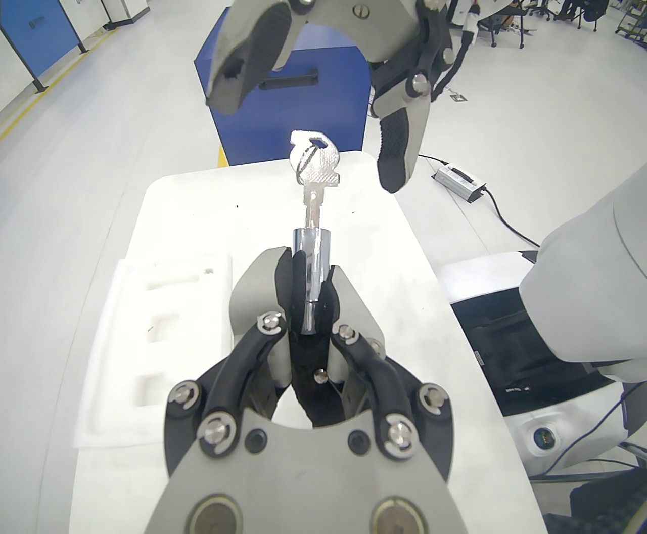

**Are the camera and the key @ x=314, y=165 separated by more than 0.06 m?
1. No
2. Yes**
2

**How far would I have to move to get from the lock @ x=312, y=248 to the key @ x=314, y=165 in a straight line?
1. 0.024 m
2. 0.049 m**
2

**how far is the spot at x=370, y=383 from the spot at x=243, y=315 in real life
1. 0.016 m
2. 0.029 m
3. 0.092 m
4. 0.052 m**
4

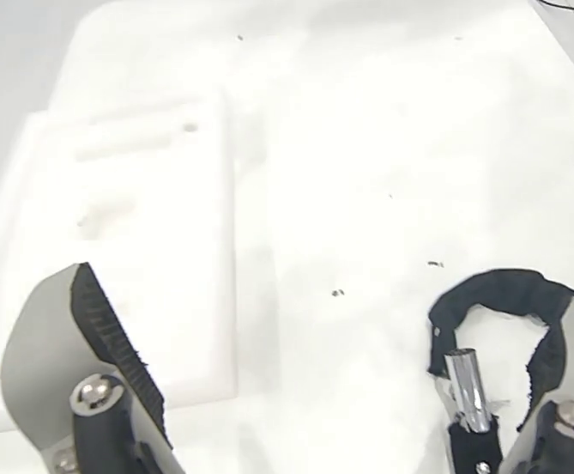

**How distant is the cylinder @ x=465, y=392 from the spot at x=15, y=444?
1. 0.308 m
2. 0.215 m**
1

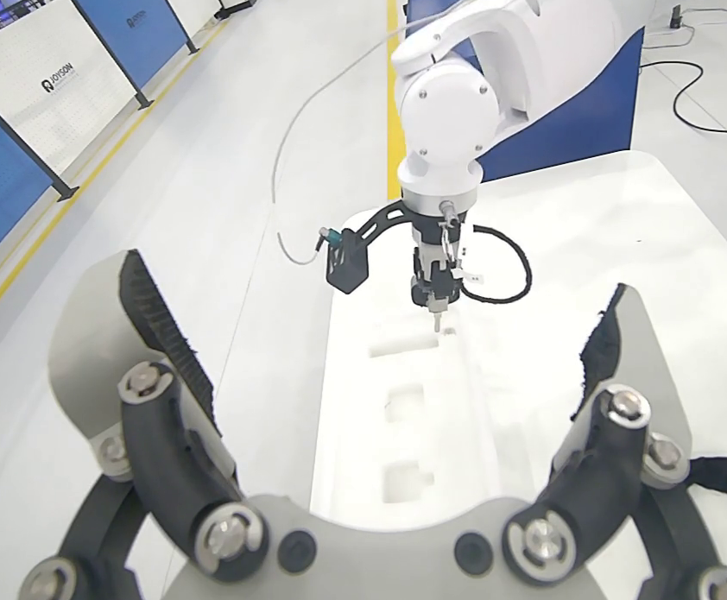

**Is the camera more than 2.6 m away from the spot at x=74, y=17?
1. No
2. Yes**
2

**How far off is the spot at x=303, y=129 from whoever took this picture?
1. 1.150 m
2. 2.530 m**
2

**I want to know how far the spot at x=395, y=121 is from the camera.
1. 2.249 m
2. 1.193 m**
1

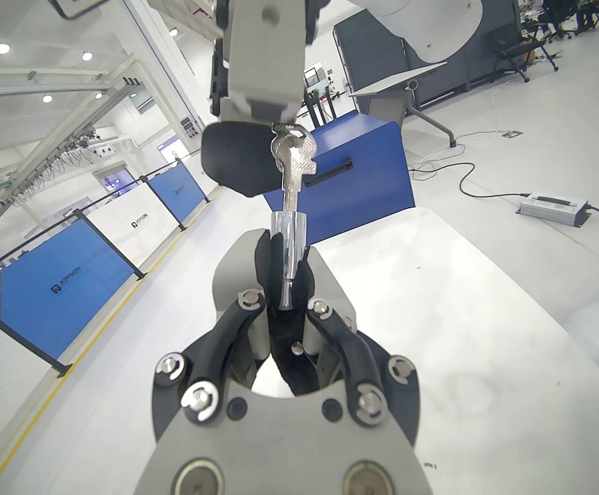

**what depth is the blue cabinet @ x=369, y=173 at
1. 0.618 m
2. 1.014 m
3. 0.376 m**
1

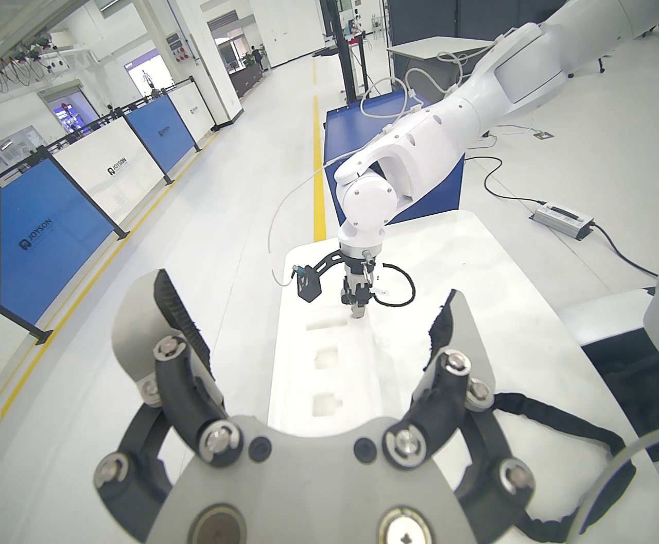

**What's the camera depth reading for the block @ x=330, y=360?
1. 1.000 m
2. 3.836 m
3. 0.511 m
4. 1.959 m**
3

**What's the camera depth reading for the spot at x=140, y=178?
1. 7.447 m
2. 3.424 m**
2

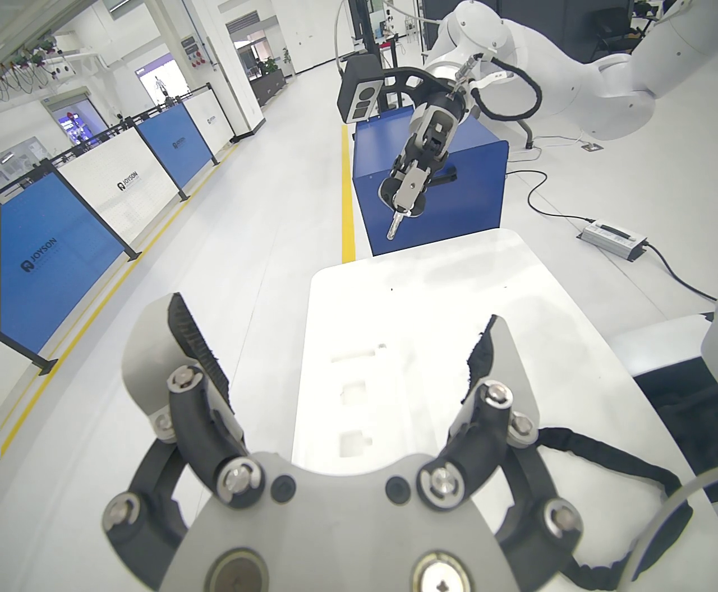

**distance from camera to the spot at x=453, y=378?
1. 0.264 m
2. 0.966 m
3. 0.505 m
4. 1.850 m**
3

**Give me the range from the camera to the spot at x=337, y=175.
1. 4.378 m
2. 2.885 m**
2

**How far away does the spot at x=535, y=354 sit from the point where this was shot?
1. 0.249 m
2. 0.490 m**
2

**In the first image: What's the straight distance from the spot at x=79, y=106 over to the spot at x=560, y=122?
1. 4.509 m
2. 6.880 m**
1

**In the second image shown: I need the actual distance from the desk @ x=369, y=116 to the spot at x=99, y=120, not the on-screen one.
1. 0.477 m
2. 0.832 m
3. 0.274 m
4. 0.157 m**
3

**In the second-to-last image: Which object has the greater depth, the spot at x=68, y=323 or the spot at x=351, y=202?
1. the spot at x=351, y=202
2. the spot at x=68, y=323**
2

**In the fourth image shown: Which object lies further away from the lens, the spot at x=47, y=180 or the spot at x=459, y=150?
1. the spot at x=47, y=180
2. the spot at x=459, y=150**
1

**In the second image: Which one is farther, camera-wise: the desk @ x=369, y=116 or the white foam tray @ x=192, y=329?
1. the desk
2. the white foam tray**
1

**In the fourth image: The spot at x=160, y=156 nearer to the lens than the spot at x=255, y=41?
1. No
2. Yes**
1

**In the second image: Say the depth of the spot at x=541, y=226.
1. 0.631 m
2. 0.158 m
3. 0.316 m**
3

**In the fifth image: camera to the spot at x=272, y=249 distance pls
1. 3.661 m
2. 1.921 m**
2

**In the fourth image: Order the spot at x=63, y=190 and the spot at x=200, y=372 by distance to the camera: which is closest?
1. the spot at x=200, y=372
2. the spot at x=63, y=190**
1

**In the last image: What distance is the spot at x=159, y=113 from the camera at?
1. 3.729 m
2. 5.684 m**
1

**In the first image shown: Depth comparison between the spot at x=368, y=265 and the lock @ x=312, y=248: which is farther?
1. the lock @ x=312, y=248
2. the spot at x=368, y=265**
2

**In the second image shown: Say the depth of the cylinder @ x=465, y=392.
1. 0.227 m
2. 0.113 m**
1

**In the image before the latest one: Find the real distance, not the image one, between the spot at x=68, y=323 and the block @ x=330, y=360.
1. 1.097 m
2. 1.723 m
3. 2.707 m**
3

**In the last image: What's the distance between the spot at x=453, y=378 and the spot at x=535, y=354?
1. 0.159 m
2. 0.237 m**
1

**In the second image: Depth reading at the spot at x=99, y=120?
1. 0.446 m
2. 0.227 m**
1

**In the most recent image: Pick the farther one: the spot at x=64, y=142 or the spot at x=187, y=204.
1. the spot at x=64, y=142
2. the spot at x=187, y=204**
1

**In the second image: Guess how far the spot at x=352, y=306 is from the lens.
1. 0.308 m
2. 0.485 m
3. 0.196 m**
1

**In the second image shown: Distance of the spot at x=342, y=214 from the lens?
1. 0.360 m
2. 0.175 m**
1

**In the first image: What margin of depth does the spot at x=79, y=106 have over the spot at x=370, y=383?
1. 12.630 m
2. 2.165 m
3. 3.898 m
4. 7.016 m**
2

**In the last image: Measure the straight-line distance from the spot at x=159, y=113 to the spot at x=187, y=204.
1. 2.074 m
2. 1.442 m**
2

